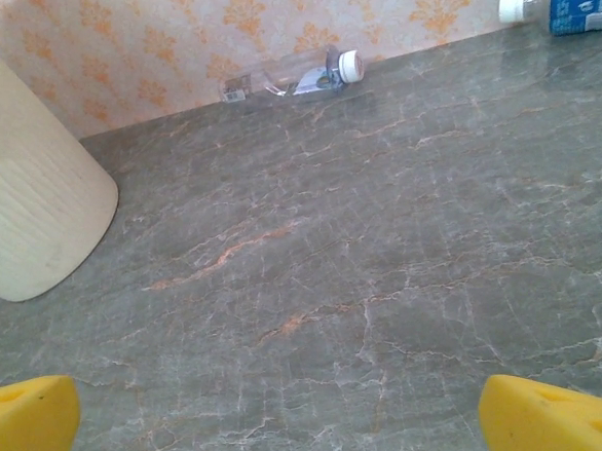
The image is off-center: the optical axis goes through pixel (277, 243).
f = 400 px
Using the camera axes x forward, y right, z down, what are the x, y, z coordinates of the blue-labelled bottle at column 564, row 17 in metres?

(0.345, 0.248, -0.195)

